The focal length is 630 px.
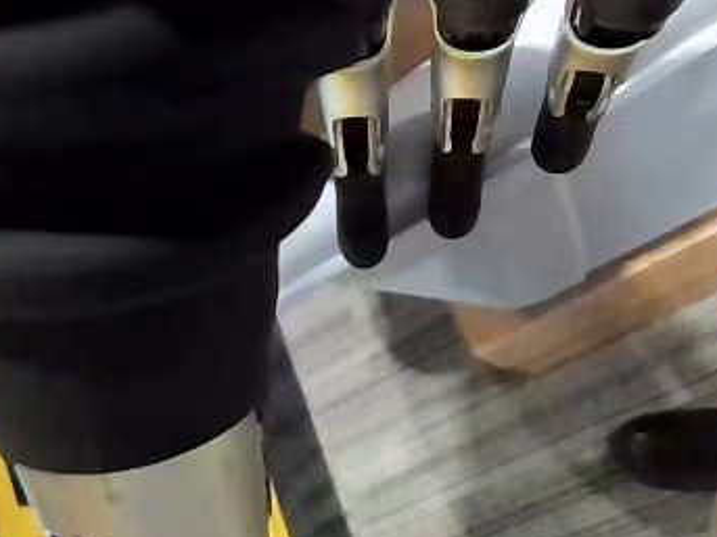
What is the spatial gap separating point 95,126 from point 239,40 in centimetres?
1.4

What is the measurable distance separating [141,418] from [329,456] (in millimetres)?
650

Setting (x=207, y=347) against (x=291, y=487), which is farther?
(x=291, y=487)

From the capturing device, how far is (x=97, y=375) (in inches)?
2.76

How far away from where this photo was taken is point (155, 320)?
68mm

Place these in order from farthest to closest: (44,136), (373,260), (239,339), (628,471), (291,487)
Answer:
1. (291,487)
2. (628,471)
3. (373,260)
4. (239,339)
5. (44,136)

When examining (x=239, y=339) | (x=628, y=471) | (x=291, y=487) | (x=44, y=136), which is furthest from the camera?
(x=291, y=487)

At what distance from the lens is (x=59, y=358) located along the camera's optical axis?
68 millimetres

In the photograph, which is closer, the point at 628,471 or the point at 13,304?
the point at 13,304

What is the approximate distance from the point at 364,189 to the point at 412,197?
32 millimetres

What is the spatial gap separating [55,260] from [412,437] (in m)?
0.629

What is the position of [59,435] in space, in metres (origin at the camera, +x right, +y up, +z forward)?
(-0.035, -0.020, 0.074)

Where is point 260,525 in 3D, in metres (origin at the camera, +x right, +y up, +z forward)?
(-0.016, -0.042, 0.101)

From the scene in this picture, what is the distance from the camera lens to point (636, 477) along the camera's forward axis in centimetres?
55.2

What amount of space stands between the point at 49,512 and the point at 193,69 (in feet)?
0.207

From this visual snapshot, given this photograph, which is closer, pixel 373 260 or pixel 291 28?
pixel 291 28

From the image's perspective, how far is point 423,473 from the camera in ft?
2.109

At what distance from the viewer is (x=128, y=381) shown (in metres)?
0.072

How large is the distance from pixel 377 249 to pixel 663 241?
0.320 metres

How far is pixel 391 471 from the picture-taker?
65.9cm

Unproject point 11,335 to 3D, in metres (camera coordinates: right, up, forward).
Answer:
(-0.036, -0.007, 0.067)

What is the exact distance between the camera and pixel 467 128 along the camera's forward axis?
14.8 centimetres

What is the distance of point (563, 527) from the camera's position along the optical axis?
1.873 feet
